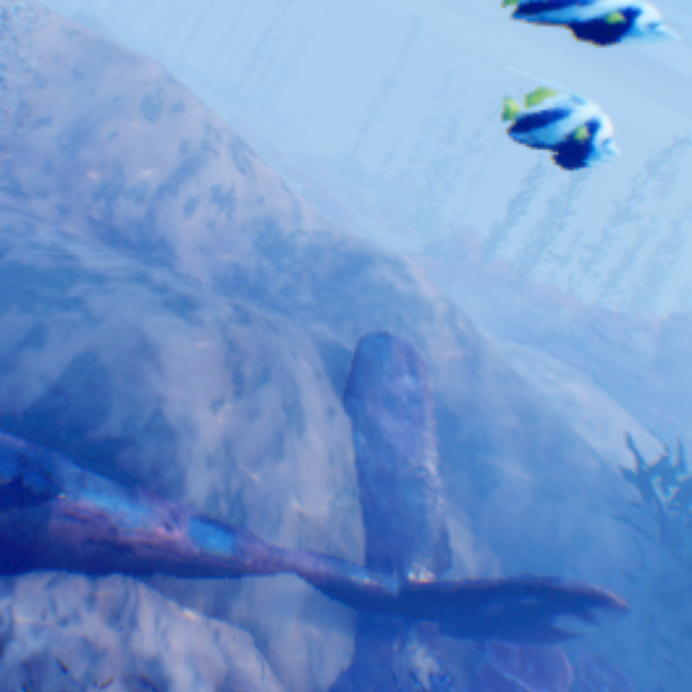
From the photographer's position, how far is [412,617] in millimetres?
7996

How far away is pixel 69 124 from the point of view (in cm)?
1069

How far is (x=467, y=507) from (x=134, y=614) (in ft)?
16.3

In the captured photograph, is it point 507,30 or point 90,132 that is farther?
point 507,30

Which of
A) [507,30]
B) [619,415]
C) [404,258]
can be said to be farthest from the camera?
[507,30]

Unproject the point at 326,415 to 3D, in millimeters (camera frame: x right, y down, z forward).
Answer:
(-227, 575, 8161)

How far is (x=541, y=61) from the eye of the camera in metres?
64.2

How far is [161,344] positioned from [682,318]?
19.3 m

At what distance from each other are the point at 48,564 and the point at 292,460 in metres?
2.19

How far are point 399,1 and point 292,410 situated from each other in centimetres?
7426

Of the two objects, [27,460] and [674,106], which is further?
[674,106]

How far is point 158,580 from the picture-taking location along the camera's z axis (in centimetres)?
668

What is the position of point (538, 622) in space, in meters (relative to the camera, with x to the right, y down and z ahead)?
(1.64, 2.32, 8.28)

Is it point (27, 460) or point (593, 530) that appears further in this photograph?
point (593, 530)

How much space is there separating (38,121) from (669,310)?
1869 cm

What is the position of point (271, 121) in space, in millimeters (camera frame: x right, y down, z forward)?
(-4437, -13220, 47217)

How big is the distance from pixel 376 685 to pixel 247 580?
4.70 ft

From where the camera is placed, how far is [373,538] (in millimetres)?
8093

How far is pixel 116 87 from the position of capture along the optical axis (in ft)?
36.7

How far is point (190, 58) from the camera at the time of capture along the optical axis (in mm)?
56336

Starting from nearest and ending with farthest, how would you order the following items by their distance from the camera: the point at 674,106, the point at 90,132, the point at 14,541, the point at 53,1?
1. the point at 14,541
2. the point at 90,132
3. the point at 53,1
4. the point at 674,106

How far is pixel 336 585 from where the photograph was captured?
7.44m

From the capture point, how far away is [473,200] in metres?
80.4
